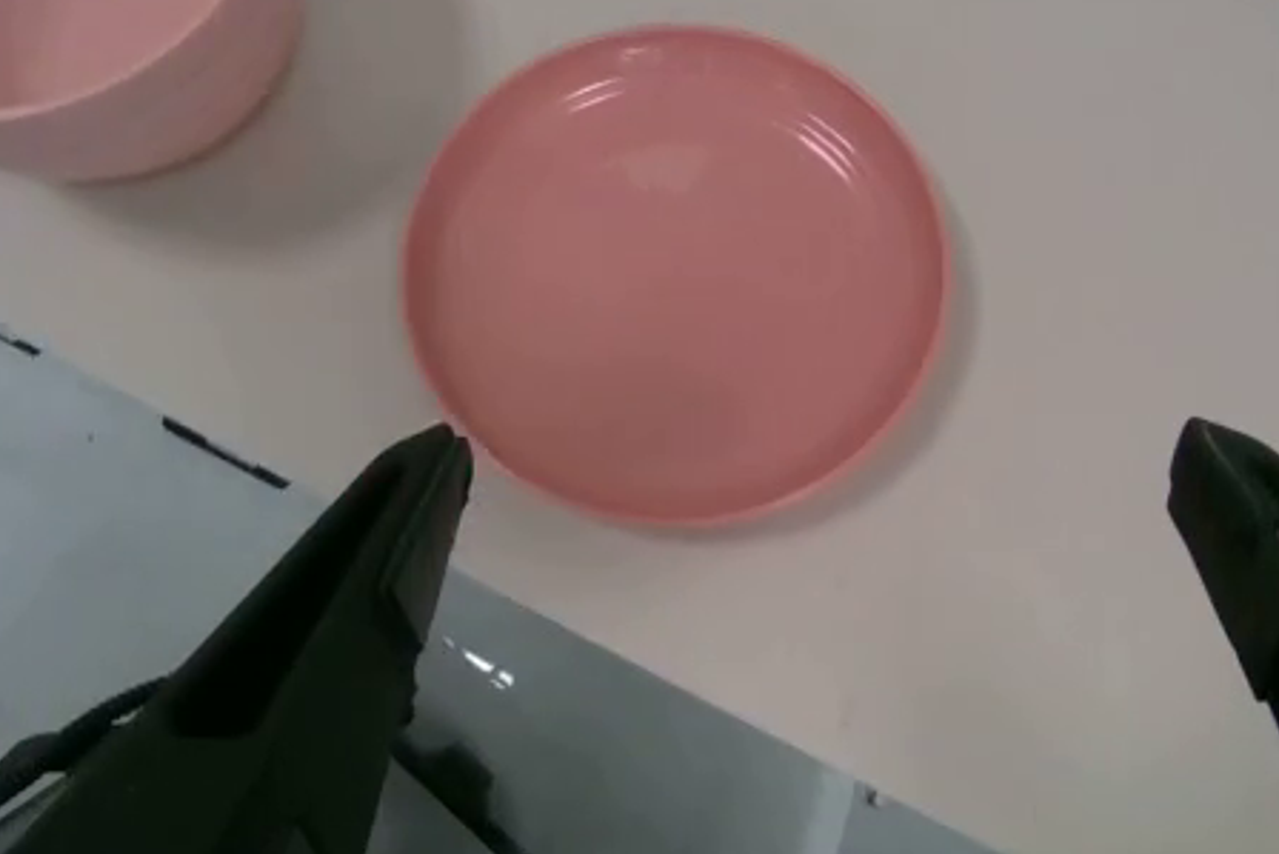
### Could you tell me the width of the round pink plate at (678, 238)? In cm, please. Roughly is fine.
about 17 cm

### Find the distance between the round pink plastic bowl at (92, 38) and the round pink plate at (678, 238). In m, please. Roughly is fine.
about 0.23 m

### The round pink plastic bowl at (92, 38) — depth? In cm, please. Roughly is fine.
about 33 cm

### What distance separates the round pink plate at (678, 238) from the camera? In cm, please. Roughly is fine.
about 31 cm

